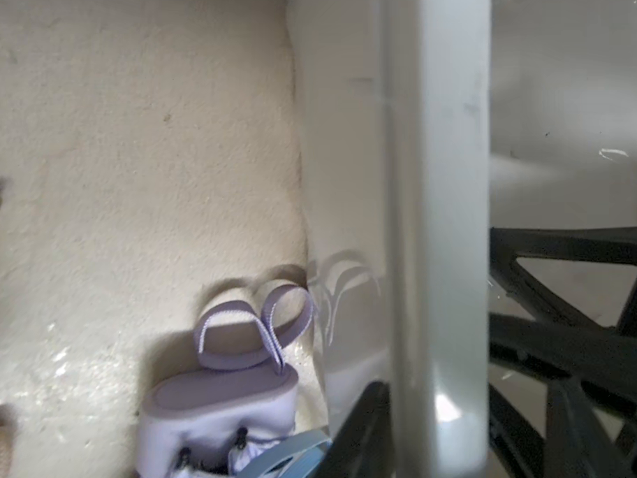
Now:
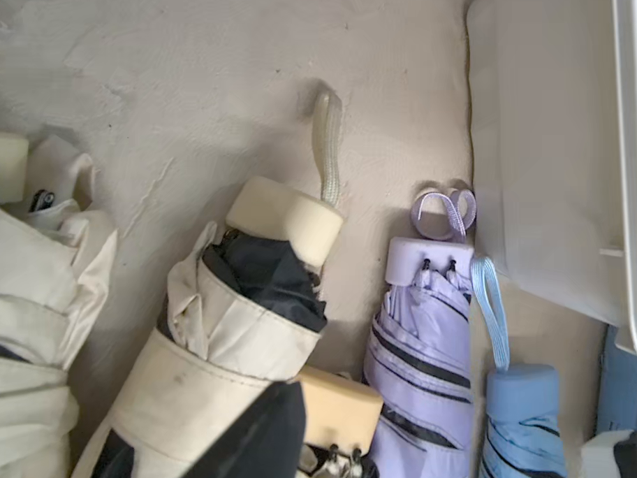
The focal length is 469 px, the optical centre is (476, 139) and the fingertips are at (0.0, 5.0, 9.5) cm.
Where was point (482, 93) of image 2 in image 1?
[311, 146]
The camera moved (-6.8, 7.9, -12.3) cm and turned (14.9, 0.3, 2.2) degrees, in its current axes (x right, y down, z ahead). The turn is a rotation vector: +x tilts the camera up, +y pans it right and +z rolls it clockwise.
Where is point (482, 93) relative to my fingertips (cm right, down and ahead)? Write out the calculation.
Same point in image 1: (311, 146)
Lens distortion: small
Corrected for the turn = (311, 146) rotated by (-14.9, -0.3, -2.2) degrees = (304, 278)
Shift in y = 278 − 93 = 185 px
Pixels from centre = 278 − 139 = 139 px
Depth = (focal length × move down − pixels from centre × move ahead) ÷ shift = (469 × 7.9 − 139 × (-12.3)) ÷ 185 = (3705.1 − (-1709.7)) ÷ 185 = 5414.8 ÷ 185 = 29.3 cm
Right of the camera ≈ 0.4 cm
Down from the camera ≈ -2.7 cm
Offset = (right, down, depth) − fingertips = (0.4, -2.7, 29.3) − (0.0, 5.0, 9.5) = (0.4, -7.7, 19.8) cm
Between the fingers? no
